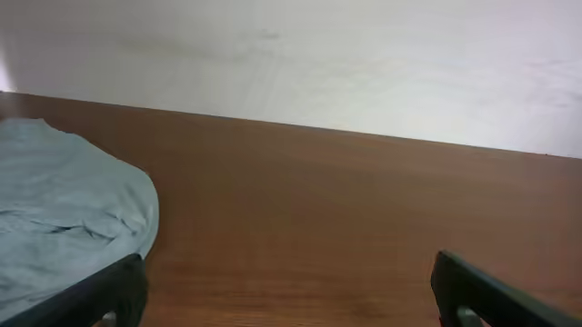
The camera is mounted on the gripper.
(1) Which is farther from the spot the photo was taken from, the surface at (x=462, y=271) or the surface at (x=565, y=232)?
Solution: The surface at (x=565, y=232)
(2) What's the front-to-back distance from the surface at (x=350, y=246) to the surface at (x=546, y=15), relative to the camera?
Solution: 17.5 cm
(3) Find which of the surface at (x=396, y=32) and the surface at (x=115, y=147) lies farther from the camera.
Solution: The surface at (x=396, y=32)
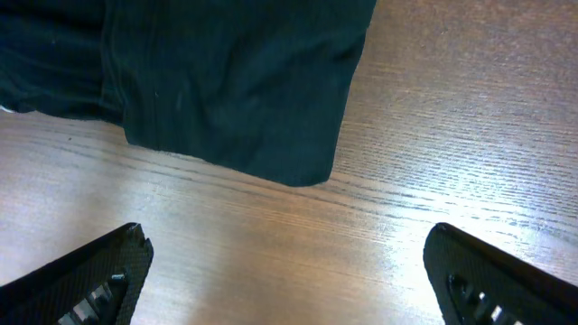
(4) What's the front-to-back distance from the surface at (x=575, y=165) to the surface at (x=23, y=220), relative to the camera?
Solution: 16.0 cm
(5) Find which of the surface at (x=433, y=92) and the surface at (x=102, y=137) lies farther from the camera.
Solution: The surface at (x=102, y=137)
